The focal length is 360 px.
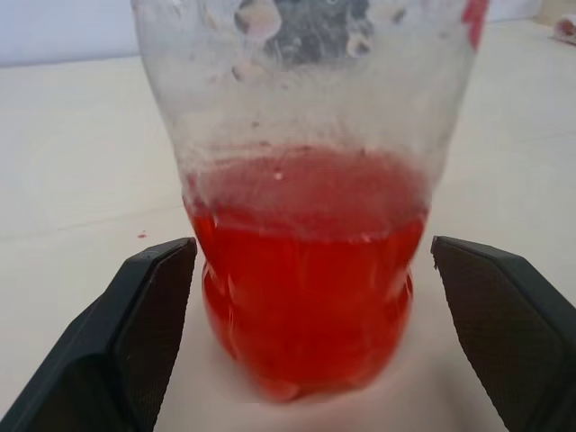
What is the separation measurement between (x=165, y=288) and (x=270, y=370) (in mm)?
37

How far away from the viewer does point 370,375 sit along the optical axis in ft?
0.365

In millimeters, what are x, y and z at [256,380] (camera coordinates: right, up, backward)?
(-10, -53, -114)

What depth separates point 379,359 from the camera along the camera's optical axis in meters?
0.108

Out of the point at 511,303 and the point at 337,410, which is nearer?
the point at 511,303

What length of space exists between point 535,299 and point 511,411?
24 mm

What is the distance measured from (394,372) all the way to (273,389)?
0.040 metres

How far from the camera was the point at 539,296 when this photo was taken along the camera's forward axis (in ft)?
0.214

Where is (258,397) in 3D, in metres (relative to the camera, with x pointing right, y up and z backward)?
(-0.009, -0.057, -0.111)

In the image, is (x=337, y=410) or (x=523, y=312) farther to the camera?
(x=337, y=410)

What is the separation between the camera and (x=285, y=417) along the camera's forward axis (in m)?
0.108

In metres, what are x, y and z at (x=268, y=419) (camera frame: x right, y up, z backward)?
(-0.006, -0.062, -0.107)

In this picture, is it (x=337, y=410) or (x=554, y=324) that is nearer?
(x=554, y=324)

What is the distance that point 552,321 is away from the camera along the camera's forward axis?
6.0cm

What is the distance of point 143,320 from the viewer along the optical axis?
0.216ft

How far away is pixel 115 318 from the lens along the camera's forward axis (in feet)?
0.200

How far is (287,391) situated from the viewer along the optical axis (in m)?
0.104

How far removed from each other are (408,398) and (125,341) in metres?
0.087

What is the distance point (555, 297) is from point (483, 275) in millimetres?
15

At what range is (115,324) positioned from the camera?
60 millimetres

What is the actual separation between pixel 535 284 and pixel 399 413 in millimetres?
61
